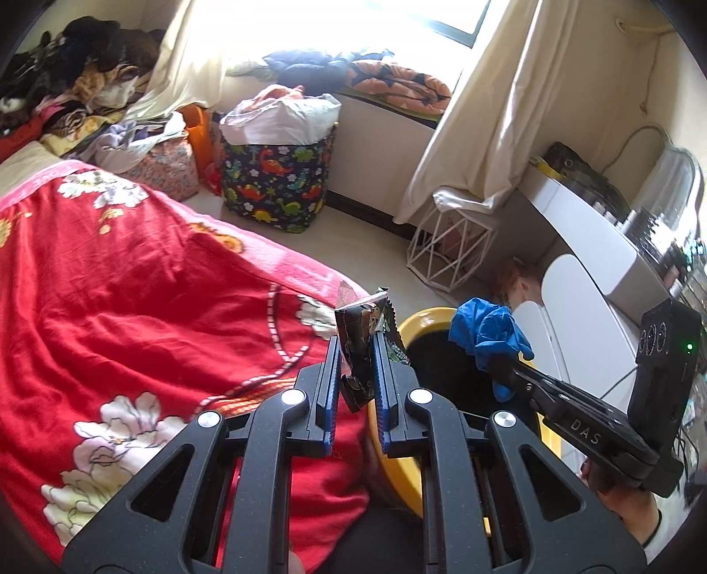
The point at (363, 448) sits 222 mm from the camera.
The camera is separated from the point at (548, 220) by 755 mm.
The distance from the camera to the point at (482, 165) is 1039 mm.
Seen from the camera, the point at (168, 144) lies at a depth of 935 mm.
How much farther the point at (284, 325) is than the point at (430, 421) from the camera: 197 mm.
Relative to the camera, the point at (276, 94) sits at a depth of 893 mm.
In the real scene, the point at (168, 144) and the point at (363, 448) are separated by 1383 mm, point to point.
